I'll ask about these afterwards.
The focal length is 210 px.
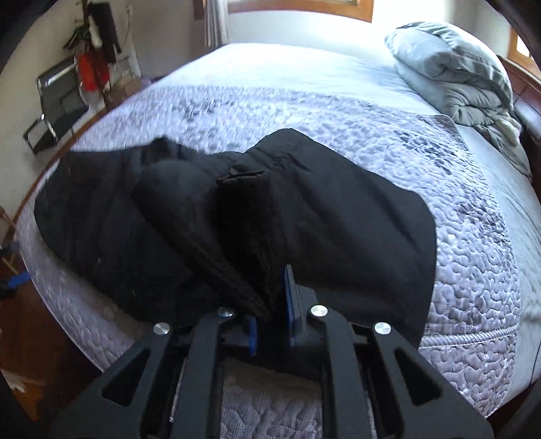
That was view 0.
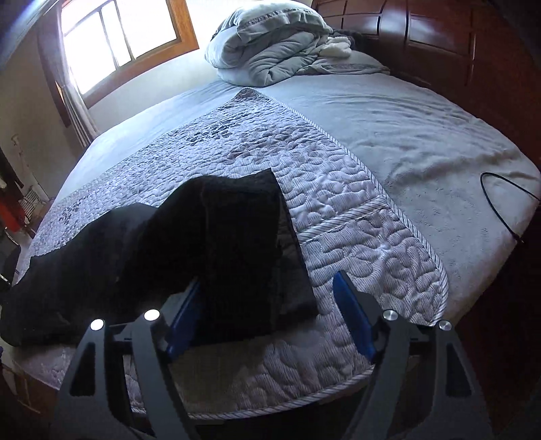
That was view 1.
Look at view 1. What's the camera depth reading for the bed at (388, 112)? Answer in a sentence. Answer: The range from the camera to the bed at (388, 112) is 0.381 metres.
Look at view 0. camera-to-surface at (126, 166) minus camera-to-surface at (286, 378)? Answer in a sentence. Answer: Along the depth axis, the surface at (126, 166) lies beyond the surface at (286, 378) by 0.117 metres.
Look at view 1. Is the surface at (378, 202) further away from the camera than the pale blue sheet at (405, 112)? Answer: no
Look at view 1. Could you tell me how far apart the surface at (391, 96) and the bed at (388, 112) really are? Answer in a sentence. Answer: Measured point to point, the surface at (391, 96) and the bed at (388, 112) are 0.146 metres apart.
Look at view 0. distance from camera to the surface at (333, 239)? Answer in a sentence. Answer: The image puts the surface at (333, 239) at a depth of 0.187 metres.
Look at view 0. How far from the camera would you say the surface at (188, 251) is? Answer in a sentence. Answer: The z-distance from the camera to the surface at (188, 251) is 0.095 metres.
